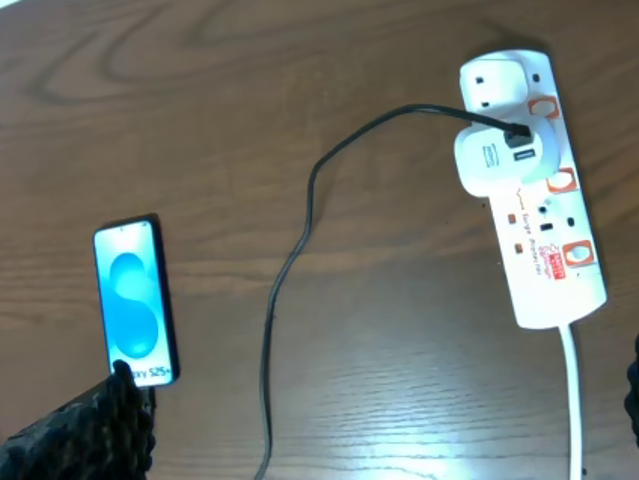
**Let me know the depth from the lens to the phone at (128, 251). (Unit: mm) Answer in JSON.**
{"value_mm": 474}

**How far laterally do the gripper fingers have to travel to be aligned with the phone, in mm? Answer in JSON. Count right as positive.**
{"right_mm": -238}

